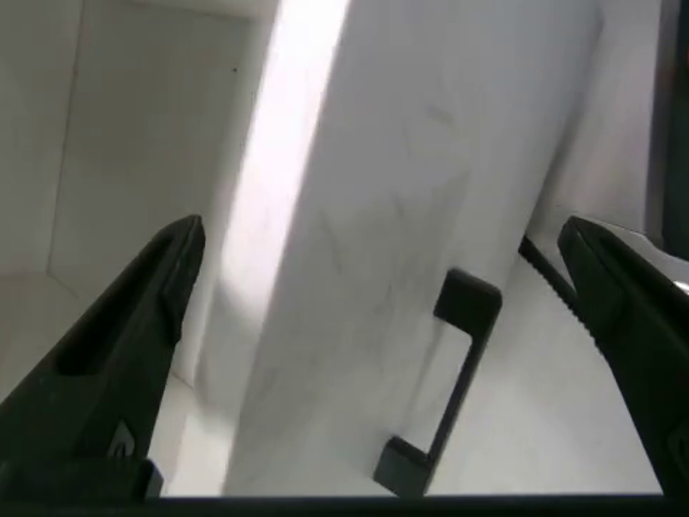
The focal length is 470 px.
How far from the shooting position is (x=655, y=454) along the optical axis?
0.090 metres

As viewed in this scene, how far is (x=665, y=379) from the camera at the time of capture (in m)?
0.087

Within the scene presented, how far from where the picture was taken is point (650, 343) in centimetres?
9.2

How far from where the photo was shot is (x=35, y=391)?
75 mm

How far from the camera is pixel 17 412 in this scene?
72mm

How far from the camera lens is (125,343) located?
0.086 meters

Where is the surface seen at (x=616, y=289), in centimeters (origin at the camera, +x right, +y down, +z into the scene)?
(6.0, 0.7, 10.2)

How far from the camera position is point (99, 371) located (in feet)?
0.271

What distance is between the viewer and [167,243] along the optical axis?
0.114m

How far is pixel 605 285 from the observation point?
10.7 centimetres
